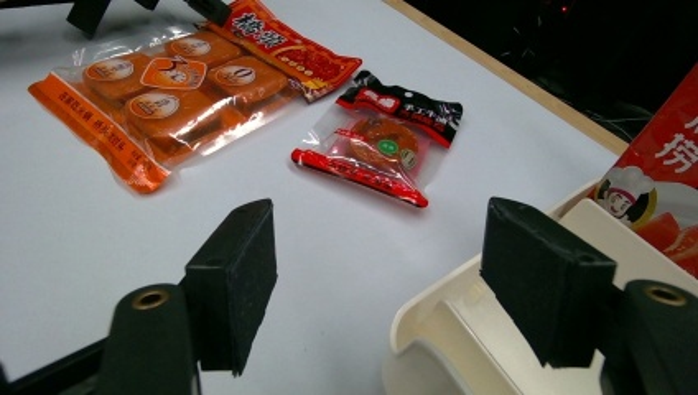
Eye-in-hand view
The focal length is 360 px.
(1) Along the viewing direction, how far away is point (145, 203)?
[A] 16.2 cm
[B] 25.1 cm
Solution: [B] 25.1 cm
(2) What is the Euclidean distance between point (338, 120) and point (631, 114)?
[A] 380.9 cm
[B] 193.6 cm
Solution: [B] 193.6 cm
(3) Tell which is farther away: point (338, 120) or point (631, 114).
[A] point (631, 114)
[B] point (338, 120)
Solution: [A] point (631, 114)
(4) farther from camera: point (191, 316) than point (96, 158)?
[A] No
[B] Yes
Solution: [A] No
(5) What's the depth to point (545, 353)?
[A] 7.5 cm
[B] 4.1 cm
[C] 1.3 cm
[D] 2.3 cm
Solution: [A] 7.5 cm
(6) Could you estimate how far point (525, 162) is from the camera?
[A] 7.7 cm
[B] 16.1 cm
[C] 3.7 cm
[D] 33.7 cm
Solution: [D] 33.7 cm
